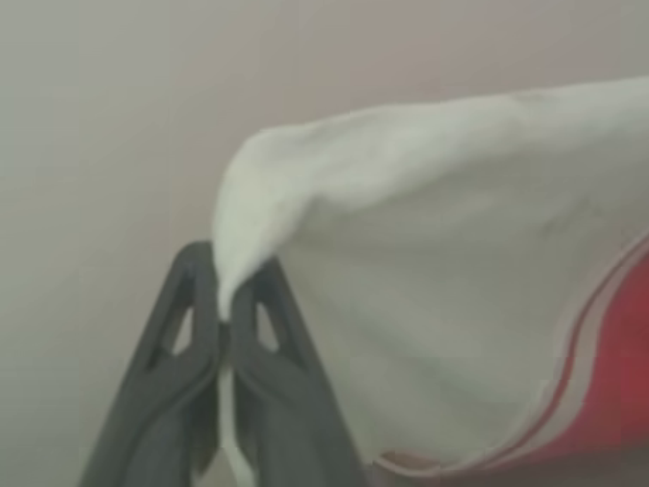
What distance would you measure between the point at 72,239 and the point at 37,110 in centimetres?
6.5

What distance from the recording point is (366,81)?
1.203ft

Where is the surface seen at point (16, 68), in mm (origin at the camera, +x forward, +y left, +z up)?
(309, 145, 82)

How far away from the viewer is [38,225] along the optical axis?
0.33 m

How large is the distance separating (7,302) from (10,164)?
0.227ft

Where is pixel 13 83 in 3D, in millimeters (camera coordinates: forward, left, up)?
(312, 147, 75)

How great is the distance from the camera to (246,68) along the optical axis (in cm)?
34.4

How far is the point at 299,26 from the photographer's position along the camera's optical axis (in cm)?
34.6

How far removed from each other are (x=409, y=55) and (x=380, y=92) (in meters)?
0.03

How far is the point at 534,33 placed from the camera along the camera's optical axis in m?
0.39

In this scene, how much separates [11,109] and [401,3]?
0.667 feet

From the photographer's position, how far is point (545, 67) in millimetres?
398

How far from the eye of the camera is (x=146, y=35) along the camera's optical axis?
32.3 centimetres

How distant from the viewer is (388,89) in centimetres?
37.3

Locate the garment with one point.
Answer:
(625, 290)
